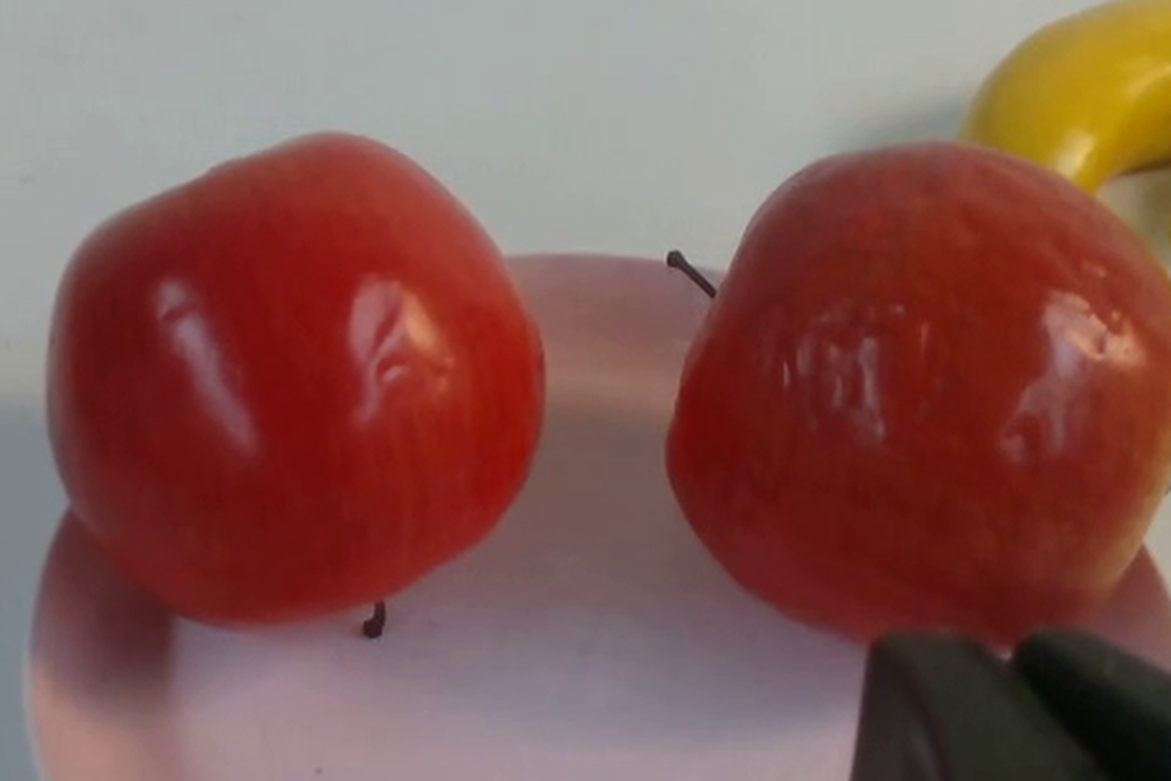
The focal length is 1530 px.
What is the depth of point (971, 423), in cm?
19.5
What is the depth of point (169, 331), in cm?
21.0
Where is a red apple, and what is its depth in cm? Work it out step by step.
Location: (940, 393)
Endpoints: (828, 627), (1048, 170)
Span in the image = sqrt((1048 - 828)^2 + (627 - 170)^2) = 507 px
Physical span: about 6.9 cm
Depth = focal length * physical span / span in the image = 1530 * 6.9 / 507 = 20.8 cm
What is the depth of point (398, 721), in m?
0.257
